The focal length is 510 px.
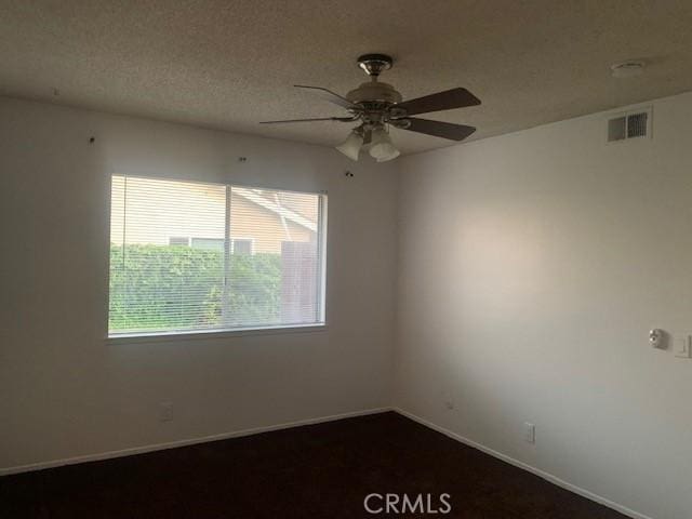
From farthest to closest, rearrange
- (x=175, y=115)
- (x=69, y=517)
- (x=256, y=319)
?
(x=256, y=319) → (x=175, y=115) → (x=69, y=517)

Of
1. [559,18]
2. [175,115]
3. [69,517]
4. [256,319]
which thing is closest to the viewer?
[559,18]

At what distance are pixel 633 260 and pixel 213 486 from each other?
3004mm

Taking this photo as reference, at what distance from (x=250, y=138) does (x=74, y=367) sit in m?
2.18

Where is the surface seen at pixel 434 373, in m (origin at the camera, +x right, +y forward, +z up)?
(0.79, 4.54, -1.03)

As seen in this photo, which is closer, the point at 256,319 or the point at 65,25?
the point at 65,25

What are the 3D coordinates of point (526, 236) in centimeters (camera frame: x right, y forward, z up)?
(134, 375, 17)

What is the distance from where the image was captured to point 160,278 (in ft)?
12.7

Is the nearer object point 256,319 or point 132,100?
point 132,100

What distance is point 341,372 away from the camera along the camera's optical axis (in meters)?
4.70

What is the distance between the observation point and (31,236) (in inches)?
134

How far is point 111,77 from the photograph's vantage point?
287cm

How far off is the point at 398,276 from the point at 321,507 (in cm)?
244

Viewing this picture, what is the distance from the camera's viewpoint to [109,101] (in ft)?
11.0

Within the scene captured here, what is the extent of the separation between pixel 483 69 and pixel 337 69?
758 millimetres

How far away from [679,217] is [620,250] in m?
0.38

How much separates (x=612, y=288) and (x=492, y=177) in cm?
128

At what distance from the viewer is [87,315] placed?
357 centimetres

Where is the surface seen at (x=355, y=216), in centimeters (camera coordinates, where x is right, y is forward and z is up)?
(9, 475, 40)

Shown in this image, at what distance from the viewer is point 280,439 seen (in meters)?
4.13

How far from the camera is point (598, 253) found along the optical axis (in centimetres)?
327

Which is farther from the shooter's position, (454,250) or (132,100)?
(454,250)

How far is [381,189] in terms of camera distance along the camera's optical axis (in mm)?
4891
